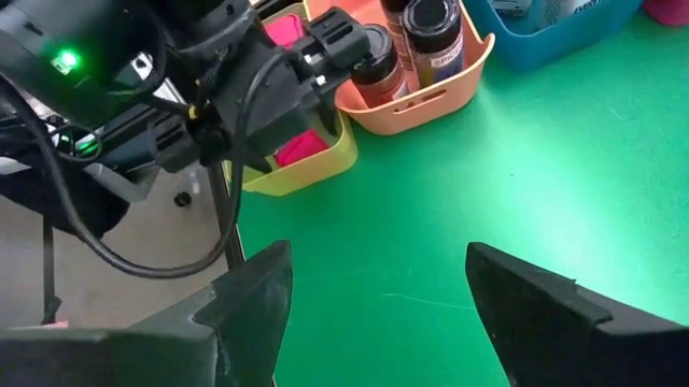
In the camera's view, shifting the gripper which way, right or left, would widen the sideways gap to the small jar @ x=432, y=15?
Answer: left
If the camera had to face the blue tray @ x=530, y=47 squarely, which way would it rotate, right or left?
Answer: right
